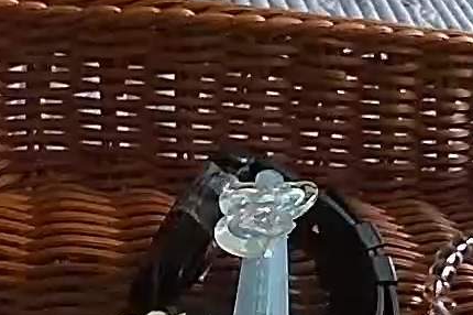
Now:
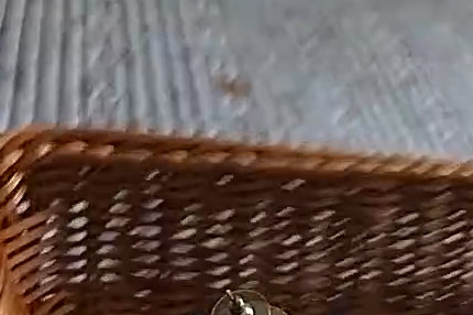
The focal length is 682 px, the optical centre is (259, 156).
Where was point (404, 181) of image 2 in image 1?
[362, 40]
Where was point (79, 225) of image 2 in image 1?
[18, 88]
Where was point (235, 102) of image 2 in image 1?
hidden
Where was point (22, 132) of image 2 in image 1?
out of view
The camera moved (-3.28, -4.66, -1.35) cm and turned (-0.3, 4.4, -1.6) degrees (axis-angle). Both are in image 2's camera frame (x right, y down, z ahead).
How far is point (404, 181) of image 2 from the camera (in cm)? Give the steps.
Match in image 1: (362, 40)
Lens distortion: small
Corrected for the turn = (362, 40) rotated by (0.3, -4.4, 1.6) degrees = (312, 40)
Shift in y = 40 - 181 = -141 px
Pixels from centre = 40 - 156 = -116 px
Depth = (focal length * move down - pixels from centre * move ahead) / shift = (682 * (-4.66) - (-116) * (-1.35)) / (-141) = (-3178.12 - 156.6) / (-141) = -3334.72 / (-141) = 23.7 cm
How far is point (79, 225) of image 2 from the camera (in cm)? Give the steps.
Match in image 1: (18, 88)
Lens distortion: too large to triangulate
Estimated depth ~ 20.9 cm
